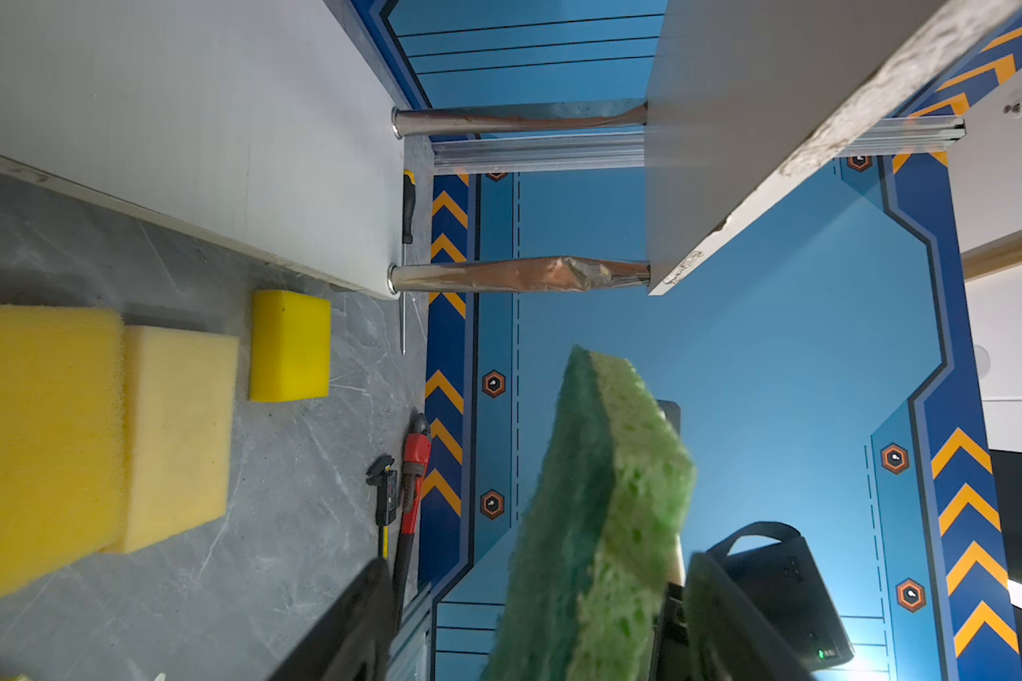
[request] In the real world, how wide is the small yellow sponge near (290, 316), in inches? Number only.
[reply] 2.6
